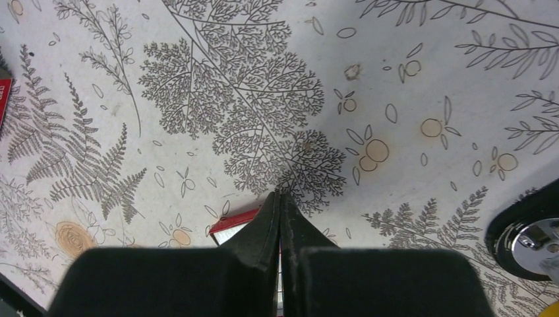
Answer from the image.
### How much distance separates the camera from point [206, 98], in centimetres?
14.3 cm

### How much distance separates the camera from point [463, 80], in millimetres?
111 mm

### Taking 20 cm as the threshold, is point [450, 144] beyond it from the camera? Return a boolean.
false

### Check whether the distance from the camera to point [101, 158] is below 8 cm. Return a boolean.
false

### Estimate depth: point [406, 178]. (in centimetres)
13.2 cm

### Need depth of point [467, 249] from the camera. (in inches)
5.4 in

